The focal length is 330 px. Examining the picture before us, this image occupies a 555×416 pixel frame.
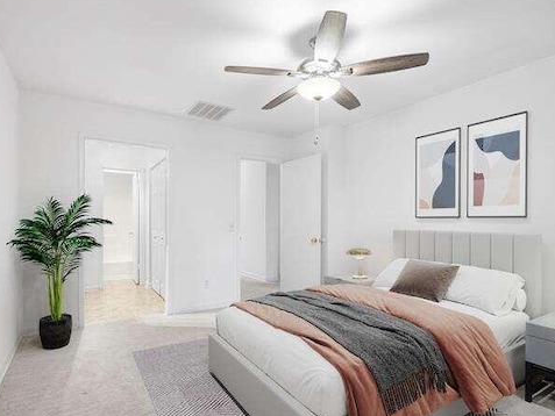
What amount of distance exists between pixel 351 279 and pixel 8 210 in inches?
147

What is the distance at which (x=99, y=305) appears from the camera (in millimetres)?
4626

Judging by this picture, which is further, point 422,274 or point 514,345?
point 422,274

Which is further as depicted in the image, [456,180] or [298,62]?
[456,180]

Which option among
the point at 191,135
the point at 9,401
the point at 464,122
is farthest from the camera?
the point at 191,135

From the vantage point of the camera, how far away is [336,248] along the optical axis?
4.73m

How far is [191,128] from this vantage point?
4.49m

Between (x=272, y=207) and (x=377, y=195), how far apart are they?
270 centimetres

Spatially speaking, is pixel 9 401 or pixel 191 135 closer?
pixel 9 401

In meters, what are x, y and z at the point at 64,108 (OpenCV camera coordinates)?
(-2.47, -1.15, 3.59)

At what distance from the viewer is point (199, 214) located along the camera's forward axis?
4.52 m

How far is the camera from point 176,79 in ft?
10.6

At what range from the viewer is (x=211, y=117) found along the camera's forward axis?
436 centimetres

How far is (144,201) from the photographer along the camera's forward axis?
235 inches

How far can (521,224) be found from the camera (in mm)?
3177

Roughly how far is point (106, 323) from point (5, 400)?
173 centimetres

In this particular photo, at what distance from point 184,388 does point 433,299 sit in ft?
7.35

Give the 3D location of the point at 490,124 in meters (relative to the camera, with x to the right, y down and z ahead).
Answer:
(2.03, -0.79, 3.40)

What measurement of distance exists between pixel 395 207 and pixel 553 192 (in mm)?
1499

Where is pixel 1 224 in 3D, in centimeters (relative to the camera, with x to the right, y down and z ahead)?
(-237, 14, 258)

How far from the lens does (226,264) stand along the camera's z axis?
15.6 ft

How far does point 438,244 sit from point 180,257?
311cm

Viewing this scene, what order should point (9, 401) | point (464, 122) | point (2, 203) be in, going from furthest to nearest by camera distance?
1. point (464, 122)
2. point (2, 203)
3. point (9, 401)
